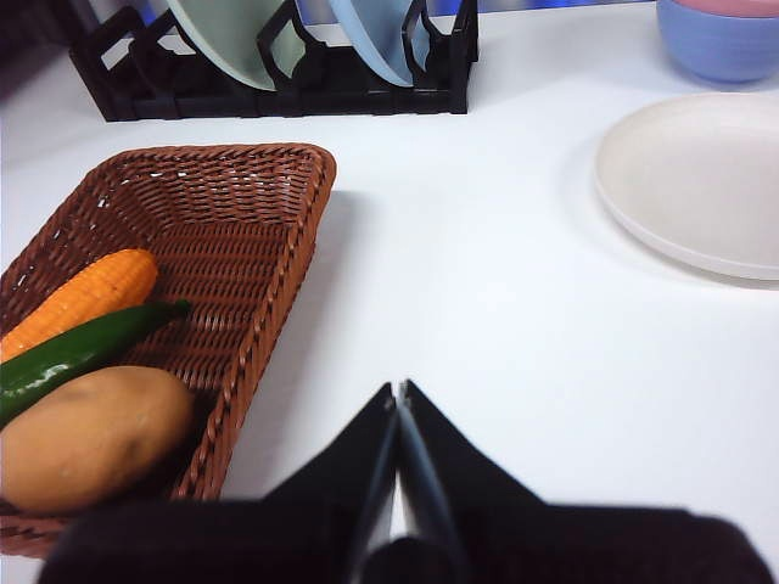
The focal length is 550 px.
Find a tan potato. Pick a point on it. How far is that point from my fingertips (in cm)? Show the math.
Where the fingertips would meet: pixel (403, 422), depth: about 12.3 cm
Tan potato: pixel (95, 434), depth: about 24.5 cm
Forward = object depth - fingertip depth = 24.5 - 12.3 = 12.2 cm
Right of the fingertips: about -13.6 cm
Down from the fingertips: about 3.5 cm
Total distance = sqrt(forward^2 + right^2 + down^2) = sqrt(12.2^2 + (-13.6)^2 + 3.5^2) = 18.6 cm
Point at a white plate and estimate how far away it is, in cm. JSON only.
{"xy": [688, 167], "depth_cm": 42.3}
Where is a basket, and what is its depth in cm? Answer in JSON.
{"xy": [225, 215], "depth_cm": 43.6}
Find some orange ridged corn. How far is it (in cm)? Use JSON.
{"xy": [117, 282], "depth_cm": 34.7}
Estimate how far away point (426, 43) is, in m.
0.576
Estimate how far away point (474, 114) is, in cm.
53.3
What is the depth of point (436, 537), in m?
0.084
